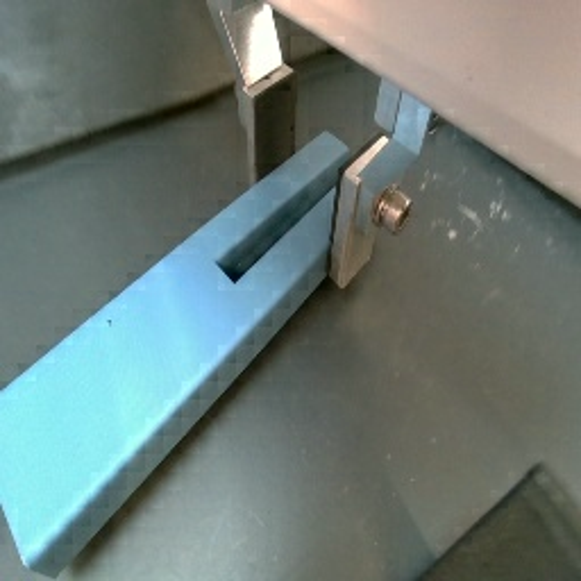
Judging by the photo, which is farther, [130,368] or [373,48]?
[130,368]

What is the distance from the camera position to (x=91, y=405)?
0.095 metres

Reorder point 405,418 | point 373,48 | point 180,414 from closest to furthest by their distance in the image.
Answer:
1. point 373,48
2. point 180,414
3. point 405,418

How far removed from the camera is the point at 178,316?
0.110m

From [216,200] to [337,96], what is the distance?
0.331ft

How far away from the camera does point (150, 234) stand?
6.48 inches

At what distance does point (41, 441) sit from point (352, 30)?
0.103 metres

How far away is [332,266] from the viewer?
0.424 ft

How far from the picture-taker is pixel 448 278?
151 millimetres

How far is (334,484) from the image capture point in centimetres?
11.1

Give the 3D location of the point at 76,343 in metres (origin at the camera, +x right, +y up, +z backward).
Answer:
(-0.060, -0.011, -0.103)

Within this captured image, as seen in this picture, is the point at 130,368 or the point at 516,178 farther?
the point at 516,178

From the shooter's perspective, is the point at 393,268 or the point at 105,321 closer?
the point at 105,321

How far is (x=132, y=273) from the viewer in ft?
0.502

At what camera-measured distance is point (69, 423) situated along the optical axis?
0.092 m

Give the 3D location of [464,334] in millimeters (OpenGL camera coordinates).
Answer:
(70, -12, -137)

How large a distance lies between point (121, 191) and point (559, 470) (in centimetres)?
20.0

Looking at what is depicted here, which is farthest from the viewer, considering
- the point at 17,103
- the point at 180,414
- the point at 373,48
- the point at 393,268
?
the point at 17,103

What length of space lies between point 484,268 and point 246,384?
10.9cm

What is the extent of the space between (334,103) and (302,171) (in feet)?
0.297

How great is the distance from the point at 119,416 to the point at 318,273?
73mm

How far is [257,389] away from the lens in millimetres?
127

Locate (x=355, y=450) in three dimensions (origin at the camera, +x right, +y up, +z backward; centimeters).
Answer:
(2.3, -3.9, -11.6)
